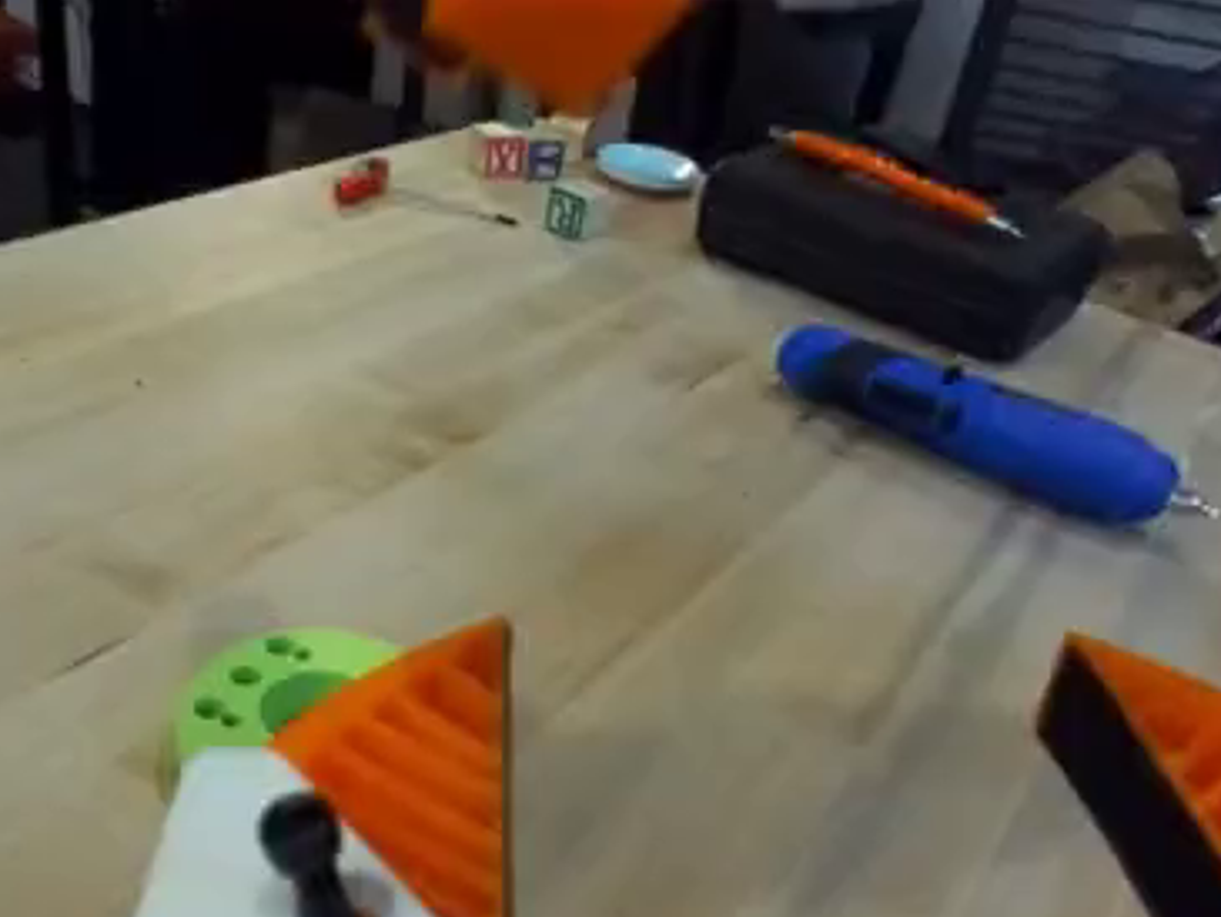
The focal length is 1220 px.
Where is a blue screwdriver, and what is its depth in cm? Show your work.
Pixel: (1025, 443)
Endpoints: (776, 359), (1216, 509)
Apparent span = √((1216 − 776)² + (509 − 359)²) = 465 px
Physical span ≈ 23.8 cm
Depth = focal length × physical span ÷ apparent span = 1220 × 23.8 ÷ 465 = 62.4 cm
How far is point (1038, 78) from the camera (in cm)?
169.9
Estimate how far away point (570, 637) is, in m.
0.469
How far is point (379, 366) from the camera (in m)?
0.632
